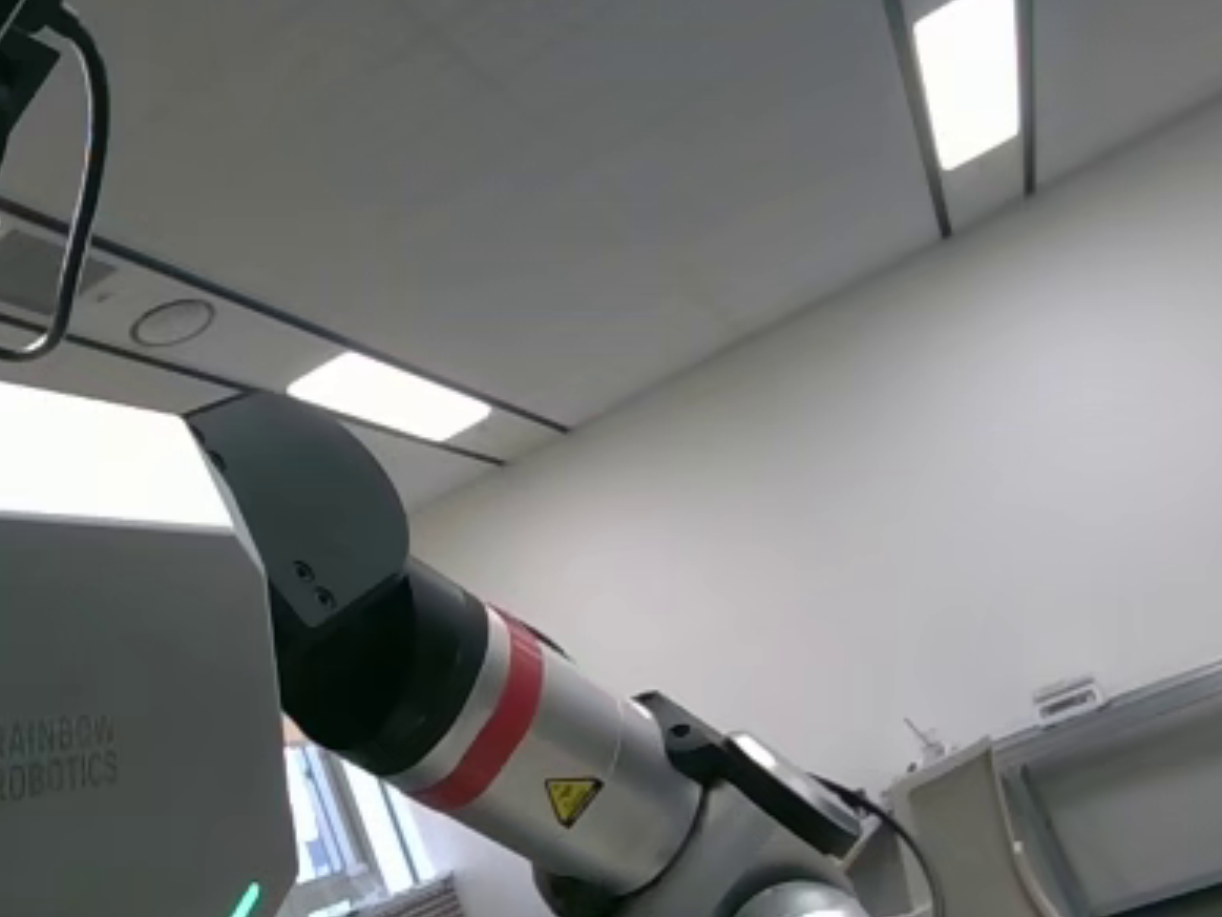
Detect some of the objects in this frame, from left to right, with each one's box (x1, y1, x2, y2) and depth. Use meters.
1. round ceiling speaker: [129, 296, 217, 350]; 3.867 m
2. rectangular ceiling light: [290, 353, 488, 444]; 4.678 m

